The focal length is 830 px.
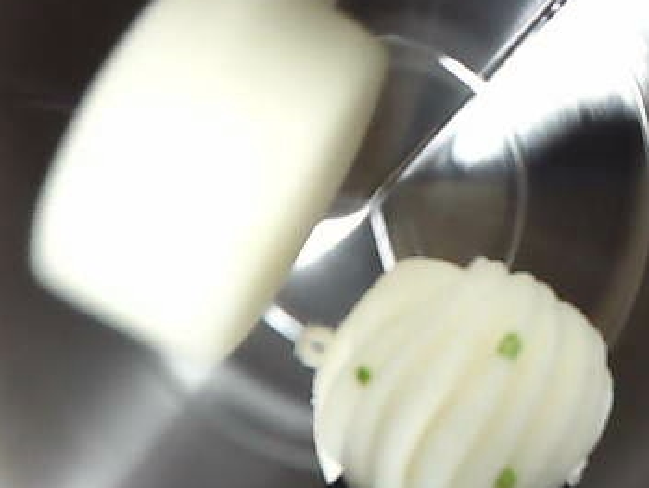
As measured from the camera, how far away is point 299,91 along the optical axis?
0.410 ft

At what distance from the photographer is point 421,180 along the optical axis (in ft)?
0.689

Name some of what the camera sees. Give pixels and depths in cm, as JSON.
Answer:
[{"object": "smooth bun", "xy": [208, 147], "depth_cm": 12.4}]

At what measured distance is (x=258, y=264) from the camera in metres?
0.132

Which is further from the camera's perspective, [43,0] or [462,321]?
[43,0]

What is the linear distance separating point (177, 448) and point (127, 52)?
0.268ft

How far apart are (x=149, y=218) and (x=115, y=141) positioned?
0.47 inches

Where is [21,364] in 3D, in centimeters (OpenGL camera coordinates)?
(-5.1, -2.1, -15.2)

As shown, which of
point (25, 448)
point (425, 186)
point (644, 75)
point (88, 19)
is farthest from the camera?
point (425, 186)

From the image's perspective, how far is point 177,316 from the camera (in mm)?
136

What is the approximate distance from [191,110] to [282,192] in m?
0.017

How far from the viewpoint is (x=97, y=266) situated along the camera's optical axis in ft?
0.441

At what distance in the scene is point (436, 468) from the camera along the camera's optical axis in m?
0.111

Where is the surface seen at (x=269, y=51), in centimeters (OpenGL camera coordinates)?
(-0.8, 2.8, -12.5)

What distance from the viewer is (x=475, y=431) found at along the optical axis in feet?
0.366

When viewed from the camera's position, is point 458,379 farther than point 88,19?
No

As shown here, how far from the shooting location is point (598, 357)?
11.7cm
